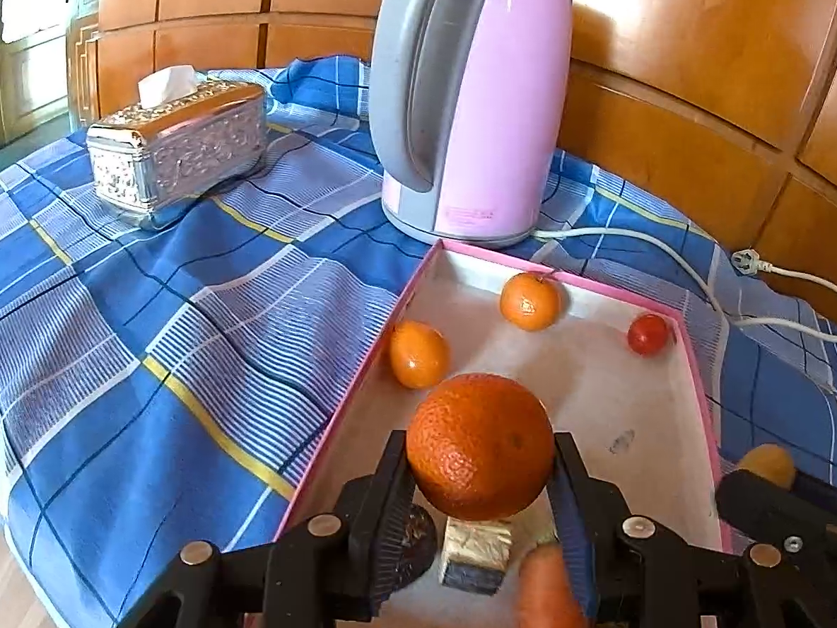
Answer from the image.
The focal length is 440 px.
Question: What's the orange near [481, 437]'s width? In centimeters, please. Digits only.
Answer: 3.6

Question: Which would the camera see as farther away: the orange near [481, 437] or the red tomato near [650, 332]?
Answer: red tomato

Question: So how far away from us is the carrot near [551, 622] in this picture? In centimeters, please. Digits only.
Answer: 13.0

